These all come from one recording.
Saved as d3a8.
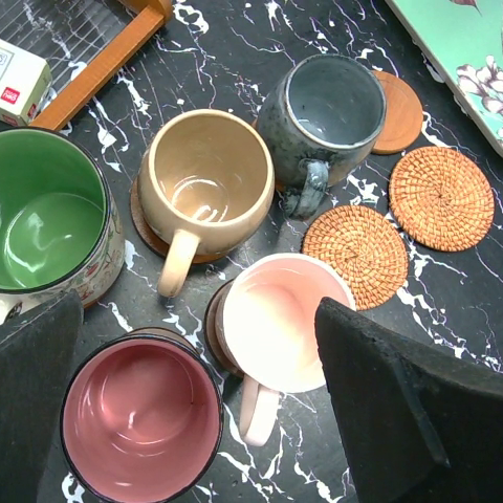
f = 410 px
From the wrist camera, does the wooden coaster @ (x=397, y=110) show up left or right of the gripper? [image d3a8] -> Right.
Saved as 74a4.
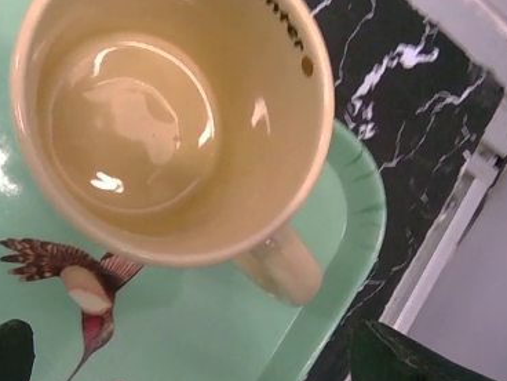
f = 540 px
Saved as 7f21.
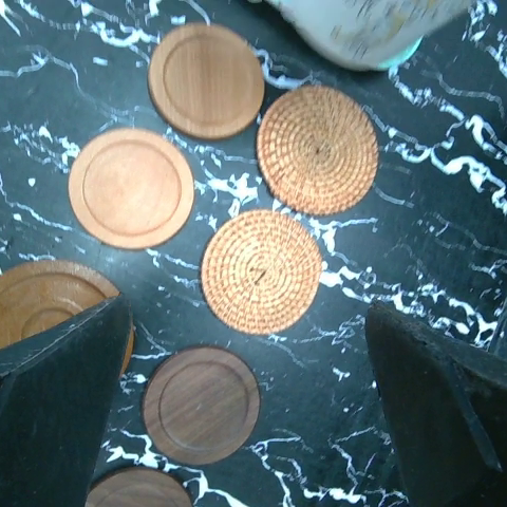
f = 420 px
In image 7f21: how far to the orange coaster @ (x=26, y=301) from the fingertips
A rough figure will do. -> About 20 cm.
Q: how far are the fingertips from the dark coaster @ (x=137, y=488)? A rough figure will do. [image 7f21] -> About 23 cm.
